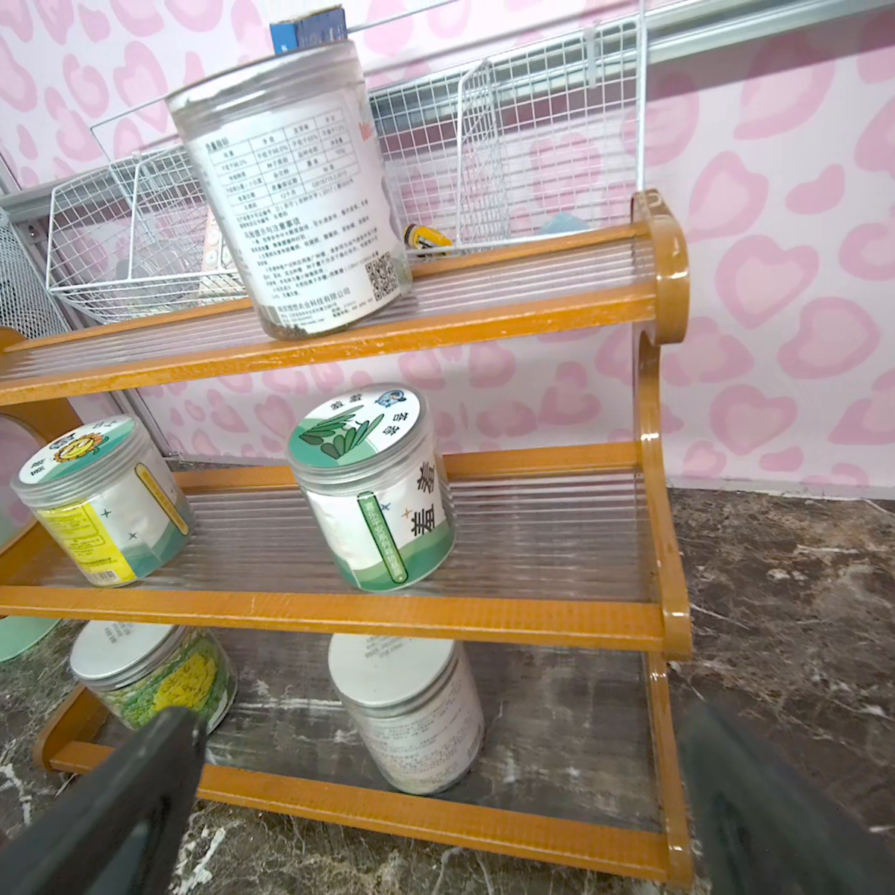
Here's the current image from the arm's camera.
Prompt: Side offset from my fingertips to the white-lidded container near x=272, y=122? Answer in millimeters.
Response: left: 65

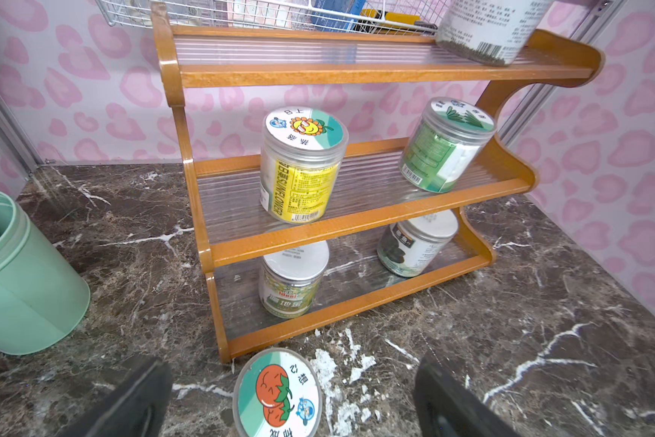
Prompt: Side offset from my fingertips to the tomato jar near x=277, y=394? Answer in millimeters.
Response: left: 12

